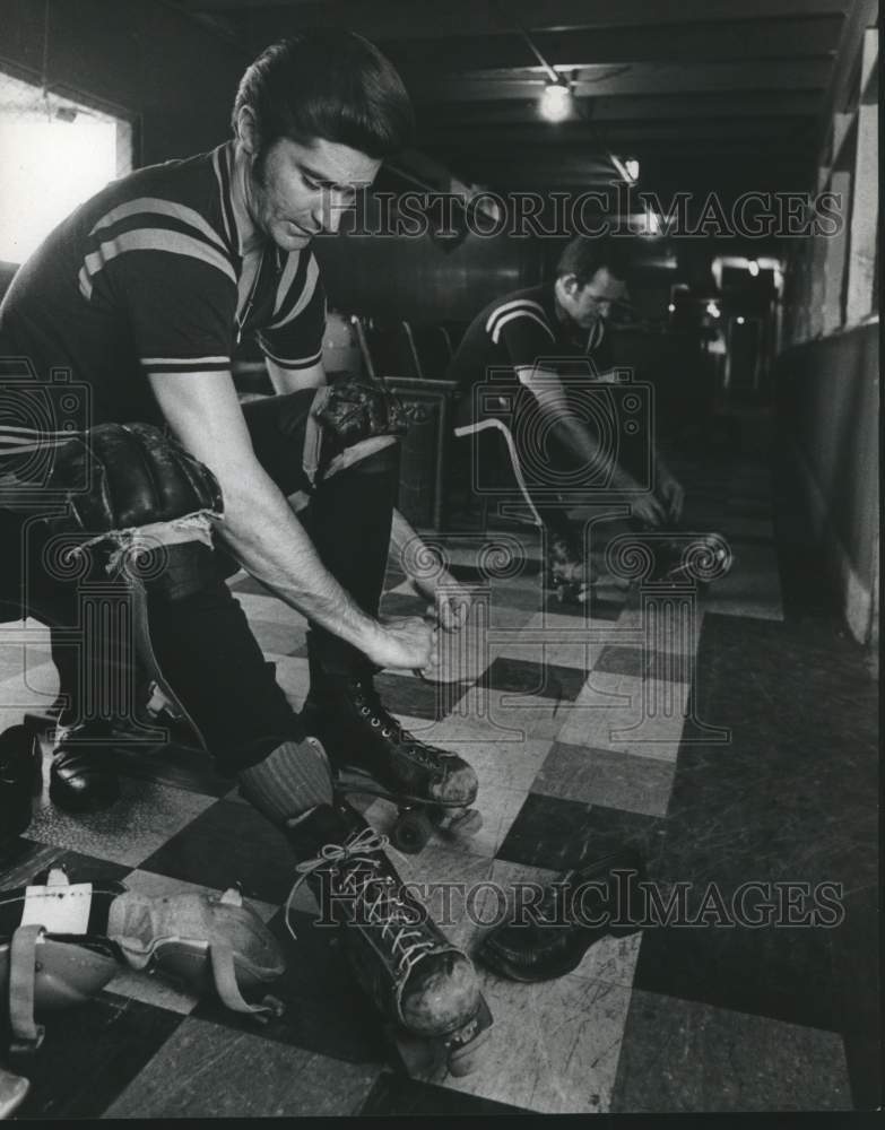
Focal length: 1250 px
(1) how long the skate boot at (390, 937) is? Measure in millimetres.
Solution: I'd put the skate boot at (390, 937) at 316mm.
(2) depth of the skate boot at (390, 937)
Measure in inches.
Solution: I'd say 50.9in.
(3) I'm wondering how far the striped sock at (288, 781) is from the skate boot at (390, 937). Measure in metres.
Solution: approx 0.204m
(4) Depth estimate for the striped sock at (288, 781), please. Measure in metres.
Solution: I'd estimate 1.374m.
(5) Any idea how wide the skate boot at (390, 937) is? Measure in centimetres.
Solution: About 9.6cm.
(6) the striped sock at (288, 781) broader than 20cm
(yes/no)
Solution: no
